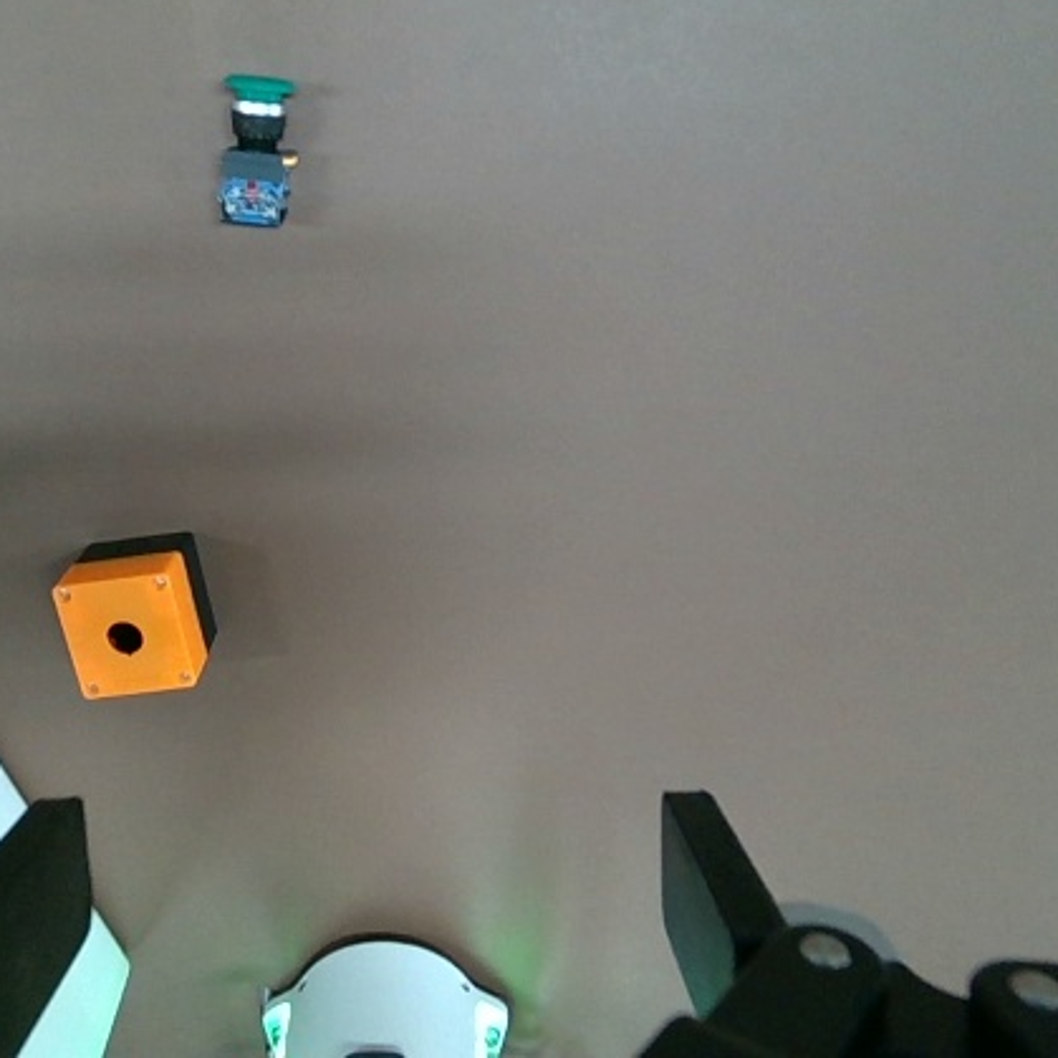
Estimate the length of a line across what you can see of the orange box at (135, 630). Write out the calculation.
Actual span ≈ 9.4 cm
Endpoints: (125, 542), (143, 690)
Apparent span = √((143 - 125)² + (690 - 542)²) = 149 px
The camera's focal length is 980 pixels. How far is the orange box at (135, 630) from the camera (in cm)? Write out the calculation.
Distance from the camera = focal length · actual span / apparent span = 980 · 9.4 / 149 = 61.8 cm
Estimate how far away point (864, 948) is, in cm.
10.5
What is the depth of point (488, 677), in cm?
66.7
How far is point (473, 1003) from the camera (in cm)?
73.1
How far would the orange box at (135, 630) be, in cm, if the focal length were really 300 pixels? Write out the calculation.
Distance from the camera = focal length · actual span / apparent span = 300 · 9.4 / 149 = 18.9 cm
